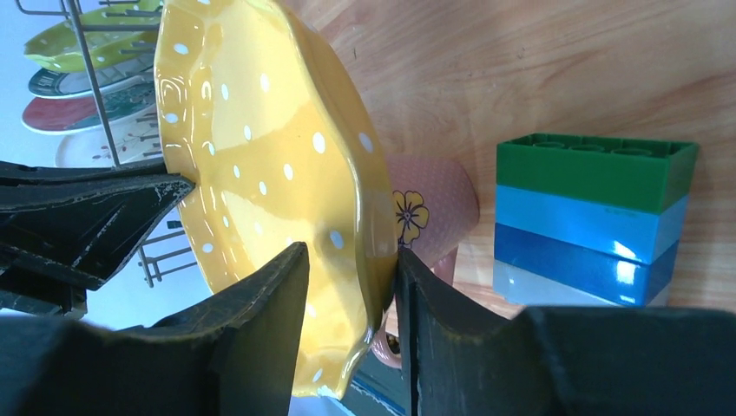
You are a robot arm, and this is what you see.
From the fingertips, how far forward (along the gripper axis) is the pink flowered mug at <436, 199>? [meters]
around 0.042 m
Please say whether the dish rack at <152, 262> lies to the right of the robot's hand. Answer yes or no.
no
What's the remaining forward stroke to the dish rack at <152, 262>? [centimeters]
around 13.7 cm
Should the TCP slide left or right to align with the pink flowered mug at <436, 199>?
right
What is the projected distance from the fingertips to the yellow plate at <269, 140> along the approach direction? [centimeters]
around 5.7 cm
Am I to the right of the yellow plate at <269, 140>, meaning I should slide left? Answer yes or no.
yes
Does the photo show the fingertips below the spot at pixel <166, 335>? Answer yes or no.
no
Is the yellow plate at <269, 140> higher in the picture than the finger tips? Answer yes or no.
yes
